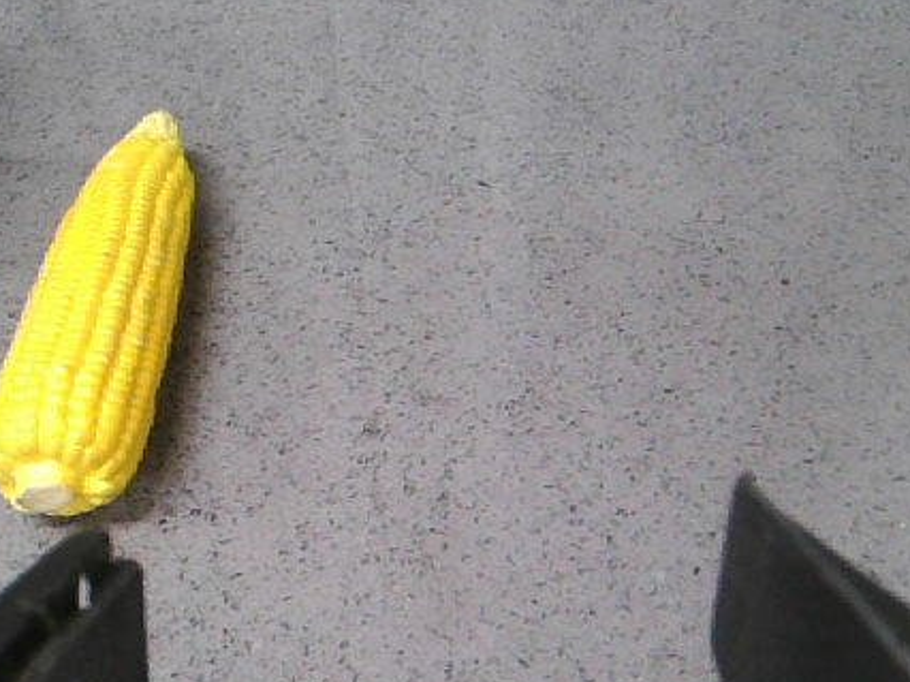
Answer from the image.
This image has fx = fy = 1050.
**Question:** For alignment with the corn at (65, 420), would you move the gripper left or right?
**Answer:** Left!

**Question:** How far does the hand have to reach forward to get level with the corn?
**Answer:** Still 180 millimetres.

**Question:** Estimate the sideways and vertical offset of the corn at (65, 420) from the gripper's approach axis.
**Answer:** The gripper should go 104 millimetres to the left and 69 millimetres down.

